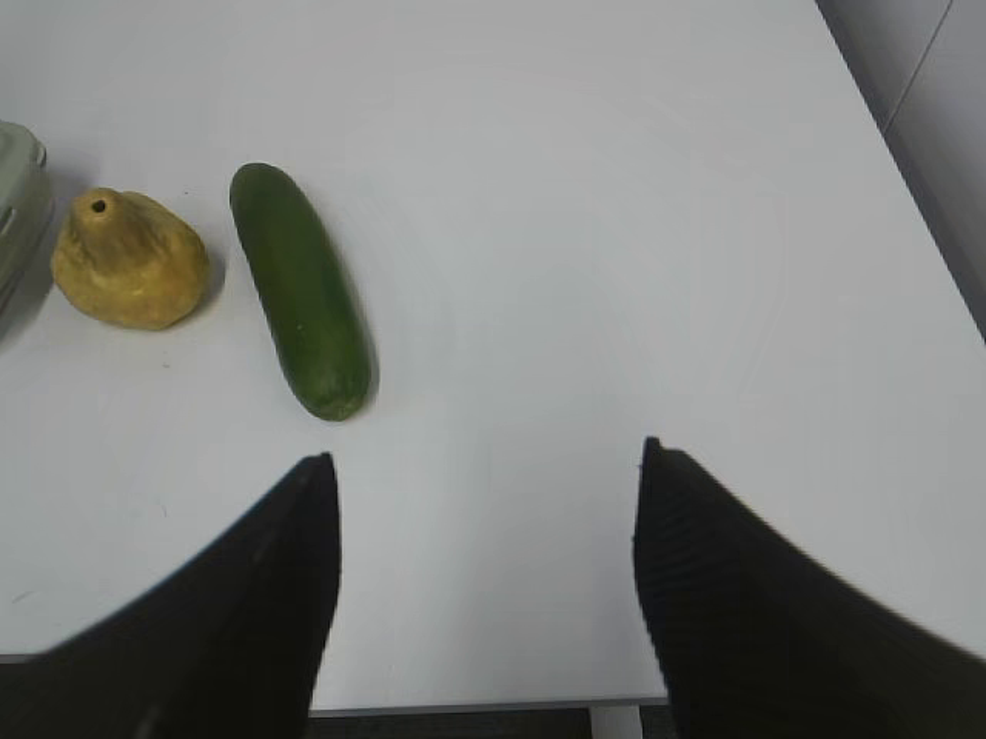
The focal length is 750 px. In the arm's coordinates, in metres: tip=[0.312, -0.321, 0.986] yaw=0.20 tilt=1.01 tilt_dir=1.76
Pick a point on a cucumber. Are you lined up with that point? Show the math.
Cucumber: at (301, 290)
Where the gripper would land if lowered straight down: (470, 704)
Offset right in the image ≈ -0.082 m
Offset up in the image ≈ 0.180 m
Image right, in the arm's axes = (cos(yaw), sin(yaw)) = (cos(0.20), sin(0.20)) = (0.980, 0.199)
Image up, in the arm's axes = (-sin(yaw), cos(yaw)) = (-0.199, 0.980)
Move = offset right × image right + offset up × image up = -0.082 × (0.980, 0.199) + 0.180 × (-0.199, 0.980) = (-0.116, 0.160) m
Goal = tip + move = (0.312, -0.321) + (-0.116, 0.160) = (0.196, -0.161) m
Length of the move = √((-0.116)² + 0.160²) = 0.198 m
Lined up (within 0.02 m)? 0.198 ≥ 0.02, so no
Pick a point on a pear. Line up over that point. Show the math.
Pear: at (130, 259)
Where the gripper would land if lowered straight down: (470, 704)
Offset right in the image ≈ -0.159 m
Offset up in the image ≈ 0.185 m
Image right, in the arm's axes = (cos(yaw), sin(yaw)) = (cos(0.20), sin(0.20)) = (0.980, 0.199)
Image up, in the arm's axes = (-sin(yaw), cos(yaw)) = (-0.199, 0.980)
Move = offset right × image right + offset up × image up = -0.159 × (0.980, 0.199) + 0.185 × (-0.199, 0.980) = (-0.193, 0.150) m
Goal = tip + move = (0.312, -0.321) + (-0.193, 0.150) = (0.119, -0.171) m
Length of the move = √((-0.193)² + 0.150²) = 0.244 m
Lined up to begin with (within 0.02 m)? 0.244 ≥ 0.02, so no
